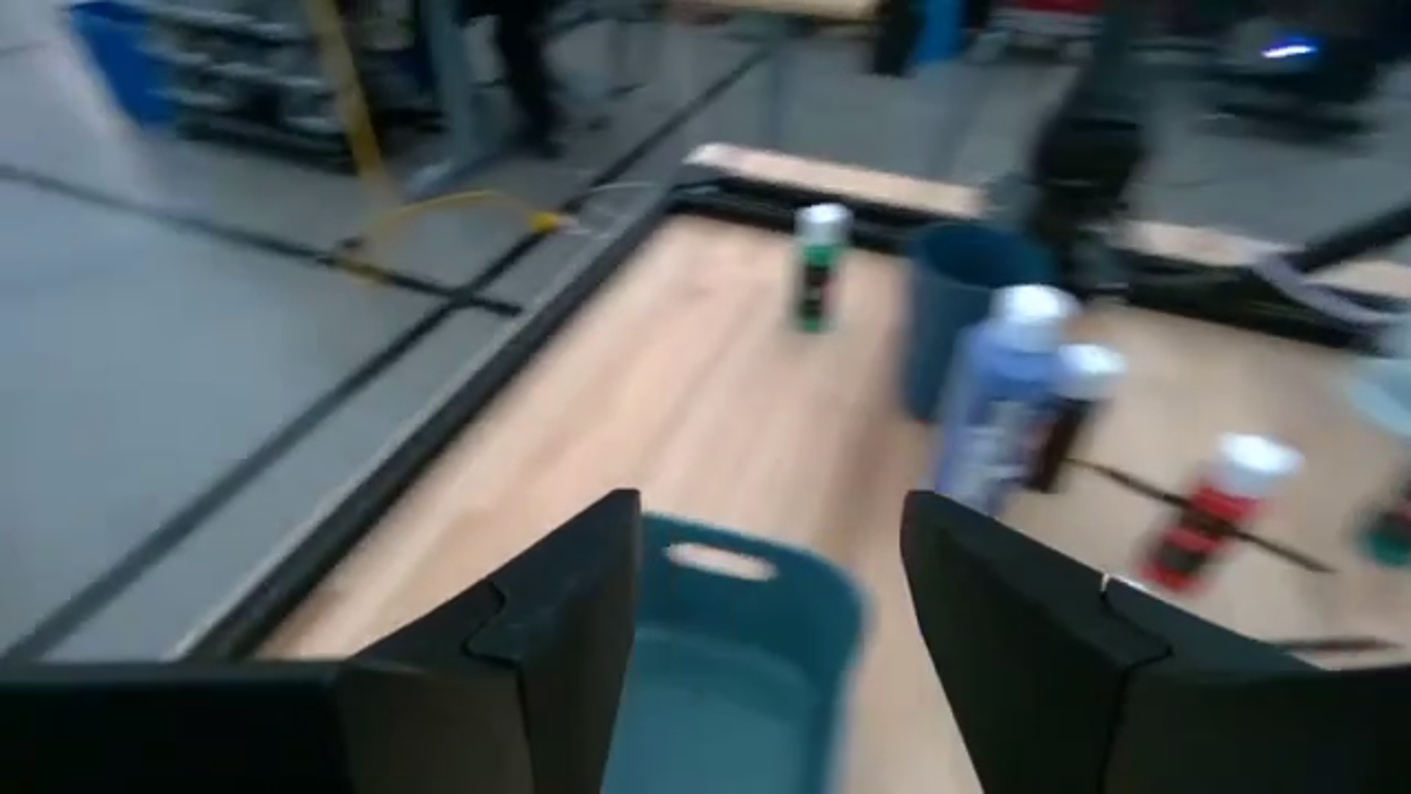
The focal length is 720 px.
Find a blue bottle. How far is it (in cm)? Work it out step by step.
Location: (997, 393)
Endpoints: (948, 380), (1044, 407)
Apparent size = sqrt((1044 - 948)^2 + (407 - 380)^2) = 100 px
Actual size: about 4.8 cm
Depth = focal length * actual size / apparent size = 720 * 4.8 / 100 = 34.6 cm
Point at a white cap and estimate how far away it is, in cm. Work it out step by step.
Location: (1030, 309)
Endpoints: (1028, 348), (1037, 285)
Apparent size = sqrt((1037 - 1028)^2 + (348 - 285)^2) = 64 px
Actual size: about 3.1 cm
Depth = focal length * actual size / apparent size = 720 * 3.1 / 64 = 34.9 cm
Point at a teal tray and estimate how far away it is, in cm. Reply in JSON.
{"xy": [733, 706], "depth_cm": 34.7}
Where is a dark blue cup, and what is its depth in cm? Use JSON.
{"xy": [973, 256], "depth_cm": 47.3}
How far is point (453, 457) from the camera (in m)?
0.472
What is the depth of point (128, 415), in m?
1.713
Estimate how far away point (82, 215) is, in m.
2.440
